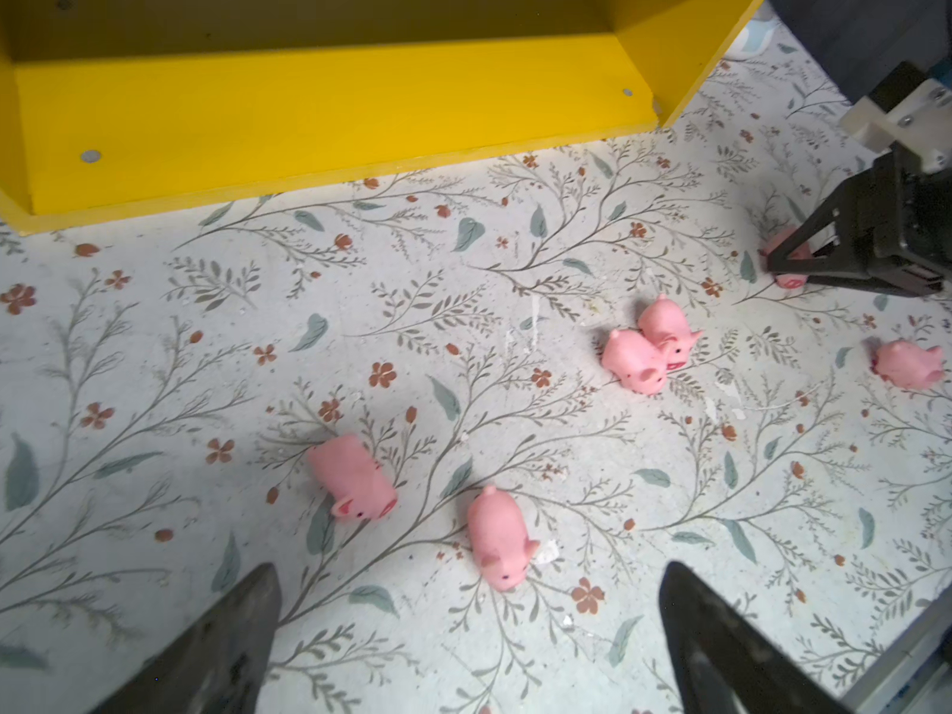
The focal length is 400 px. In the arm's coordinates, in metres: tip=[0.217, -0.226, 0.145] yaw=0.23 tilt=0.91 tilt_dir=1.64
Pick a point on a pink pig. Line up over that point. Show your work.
Pink pig: at (497, 545)
Going straight down, the gripper lands at: (413, 568)
Error right in the picture ≈ 0.040 m
Error up in the picture ≈ 0.011 m
Picture right, in the arm's axes = (cos(yaw), sin(yaw)) = (cos(0.23), sin(0.23)) = (0.974, 0.228)
Picture up, in the arm's axes = (-sin(yaw), cos(yaw)) = (-0.228, 0.974)
Move = error right × picture right + error up × picture up = 0.040 × (0.974, 0.228) + 0.011 × (-0.228, 0.974) = (0.036, 0.020) m
New position = tip + move = (0.217, -0.226) + (0.036, 0.020) = (0.253, -0.206) m
Length of the move = √(0.036² + 0.020²) = 0.041 m
Lined up before moving (within 0.02 m)? 0.041 ≥ 0.02, so no
